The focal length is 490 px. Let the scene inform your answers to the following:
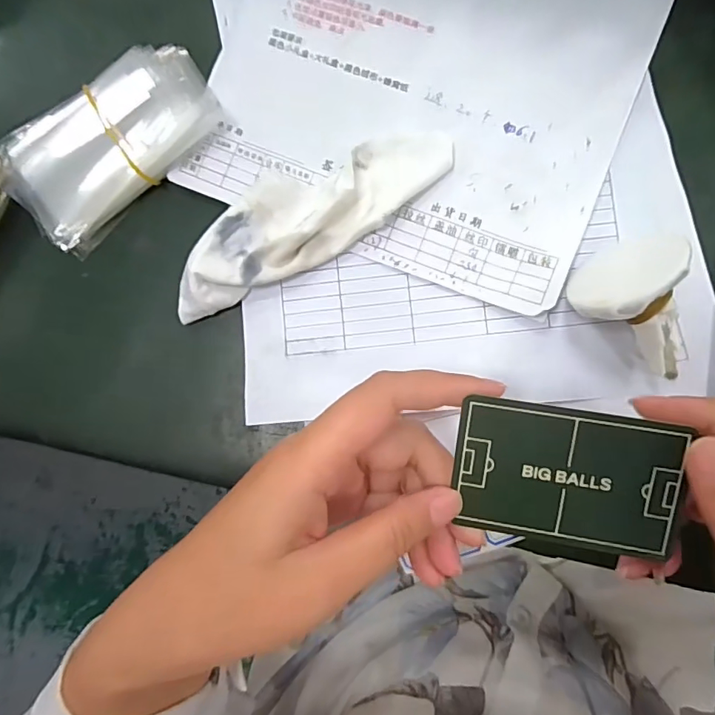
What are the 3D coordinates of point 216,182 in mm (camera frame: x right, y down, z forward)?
(-72, -92, 264)

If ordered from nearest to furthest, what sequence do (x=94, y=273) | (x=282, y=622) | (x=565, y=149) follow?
1. (x=282, y=622)
2. (x=565, y=149)
3. (x=94, y=273)

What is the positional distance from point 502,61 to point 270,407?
0.214m

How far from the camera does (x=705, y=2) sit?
9.08 inches

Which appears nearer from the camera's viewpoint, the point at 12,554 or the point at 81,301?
the point at 81,301

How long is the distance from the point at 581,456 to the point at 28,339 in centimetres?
29.2

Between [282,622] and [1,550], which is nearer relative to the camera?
[282,622]

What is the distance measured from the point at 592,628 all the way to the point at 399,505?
265mm

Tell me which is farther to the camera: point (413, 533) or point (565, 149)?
point (565, 149)

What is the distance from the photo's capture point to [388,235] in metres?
0.251

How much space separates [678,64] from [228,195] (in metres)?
0.238

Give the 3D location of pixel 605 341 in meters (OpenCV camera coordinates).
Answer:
(0.122, -0.008, 0.231)

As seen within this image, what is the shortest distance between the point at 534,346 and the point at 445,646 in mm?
219

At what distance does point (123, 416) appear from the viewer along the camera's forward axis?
320 millimetres

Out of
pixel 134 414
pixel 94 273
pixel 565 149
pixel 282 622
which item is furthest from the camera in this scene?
pixel 134 414

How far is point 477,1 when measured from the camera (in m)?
0.249

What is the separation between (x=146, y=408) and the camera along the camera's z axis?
333 mm

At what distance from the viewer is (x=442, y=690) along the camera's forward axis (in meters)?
0.302

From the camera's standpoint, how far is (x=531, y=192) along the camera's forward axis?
0.239 metres

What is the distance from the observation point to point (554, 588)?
1.161 ft

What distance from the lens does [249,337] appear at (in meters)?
0.259

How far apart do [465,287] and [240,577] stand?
0.161m

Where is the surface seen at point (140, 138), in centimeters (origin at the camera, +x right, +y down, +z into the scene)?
(-11.0, -11.2, 26.1)
